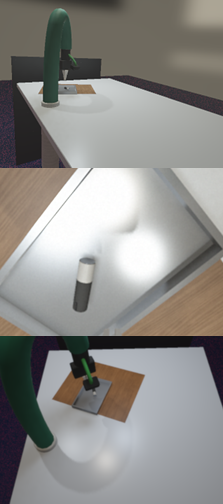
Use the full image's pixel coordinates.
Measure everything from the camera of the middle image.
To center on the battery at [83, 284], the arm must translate left.
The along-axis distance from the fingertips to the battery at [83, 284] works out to 5.6 cm.
